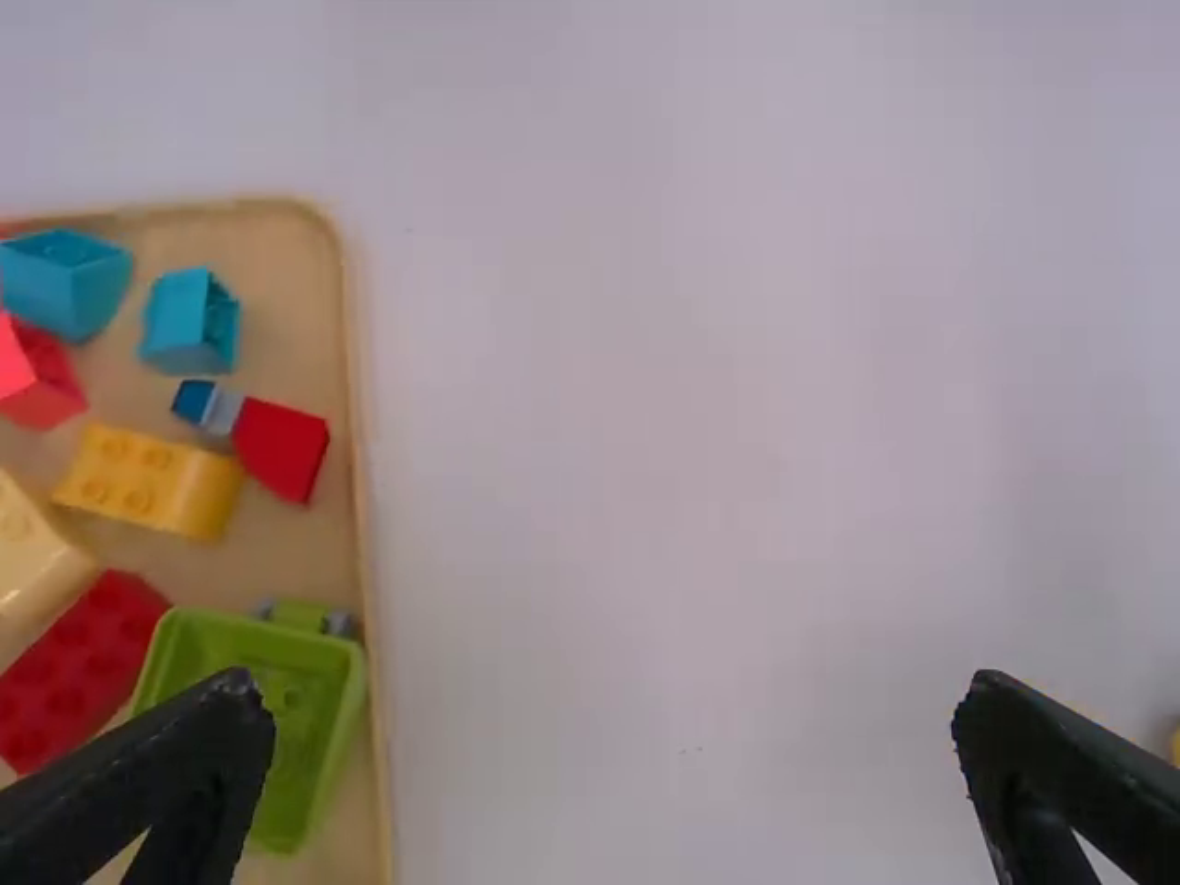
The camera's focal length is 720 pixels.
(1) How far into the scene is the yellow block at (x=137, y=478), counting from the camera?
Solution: Somewhere near 26.2 cm.
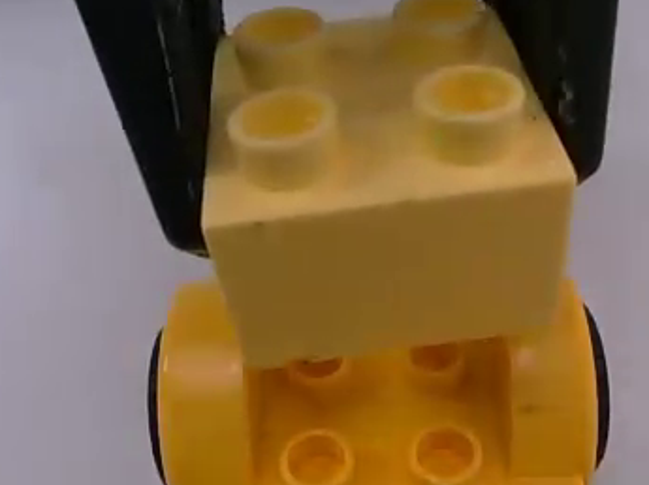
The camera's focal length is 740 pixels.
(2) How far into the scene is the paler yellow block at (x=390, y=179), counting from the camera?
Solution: Somewhere near 6.7 cm.
